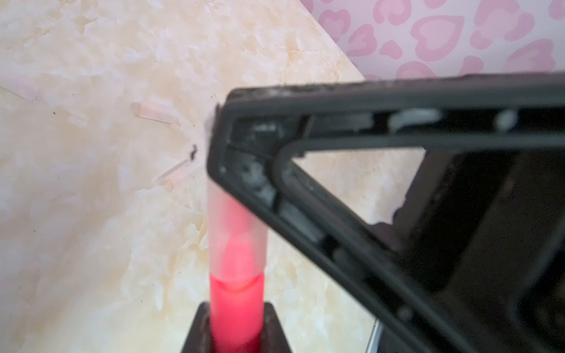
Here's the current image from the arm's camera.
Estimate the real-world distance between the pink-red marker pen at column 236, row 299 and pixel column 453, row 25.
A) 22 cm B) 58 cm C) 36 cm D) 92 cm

B

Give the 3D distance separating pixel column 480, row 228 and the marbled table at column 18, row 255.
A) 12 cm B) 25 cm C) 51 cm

B

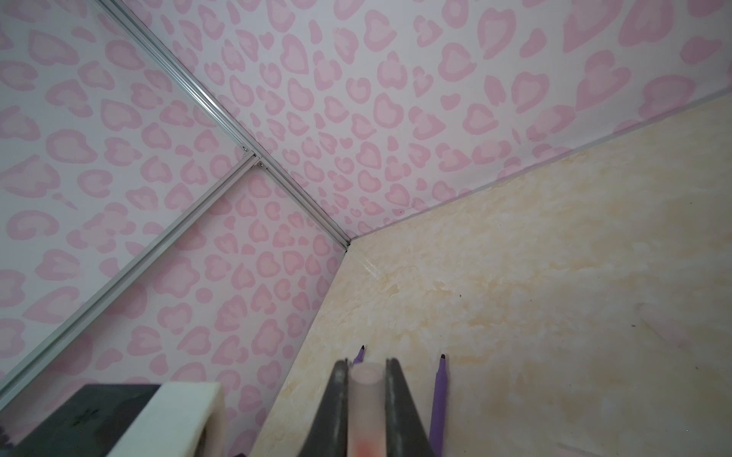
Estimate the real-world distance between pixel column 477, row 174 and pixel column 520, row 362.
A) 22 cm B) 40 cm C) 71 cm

B

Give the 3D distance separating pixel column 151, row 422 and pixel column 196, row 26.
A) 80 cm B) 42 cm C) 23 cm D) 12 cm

A

